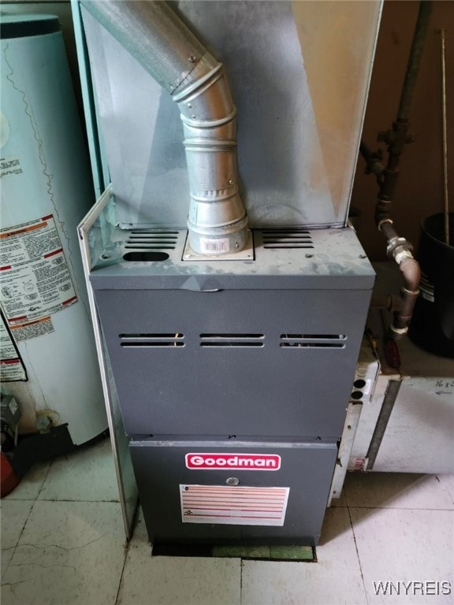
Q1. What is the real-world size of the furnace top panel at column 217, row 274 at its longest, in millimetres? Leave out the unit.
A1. 471

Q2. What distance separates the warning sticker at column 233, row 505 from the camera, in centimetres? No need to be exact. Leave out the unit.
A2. 131

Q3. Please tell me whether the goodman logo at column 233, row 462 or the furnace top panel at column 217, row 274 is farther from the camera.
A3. goodman logo

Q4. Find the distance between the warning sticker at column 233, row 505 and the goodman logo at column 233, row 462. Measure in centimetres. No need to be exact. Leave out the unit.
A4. 15

